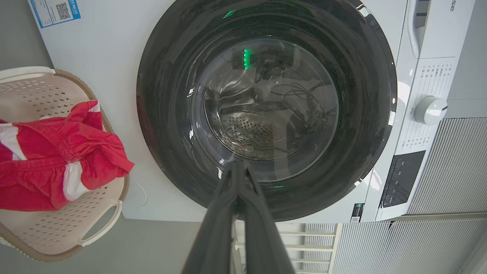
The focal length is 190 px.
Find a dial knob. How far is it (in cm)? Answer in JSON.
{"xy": [430, 111], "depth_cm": 30.1}
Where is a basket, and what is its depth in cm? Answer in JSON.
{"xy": [41, 90], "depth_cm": 28.5}
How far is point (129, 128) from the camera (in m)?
0.40
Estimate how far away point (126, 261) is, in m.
0.56
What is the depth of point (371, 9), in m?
0.27
